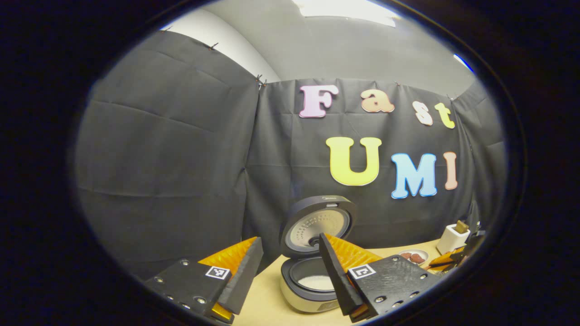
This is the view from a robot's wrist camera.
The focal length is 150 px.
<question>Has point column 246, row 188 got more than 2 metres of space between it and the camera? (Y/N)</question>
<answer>N</answer>
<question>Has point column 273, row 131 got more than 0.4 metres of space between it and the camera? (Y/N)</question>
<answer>Y</answer>
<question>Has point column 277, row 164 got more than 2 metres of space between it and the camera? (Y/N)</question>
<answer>N</answer>
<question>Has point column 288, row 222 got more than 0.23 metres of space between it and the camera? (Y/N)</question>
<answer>Y</answer>
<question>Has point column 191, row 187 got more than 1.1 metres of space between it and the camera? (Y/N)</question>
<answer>N</answer>
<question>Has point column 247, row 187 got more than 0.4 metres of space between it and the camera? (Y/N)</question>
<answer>Y</answer>
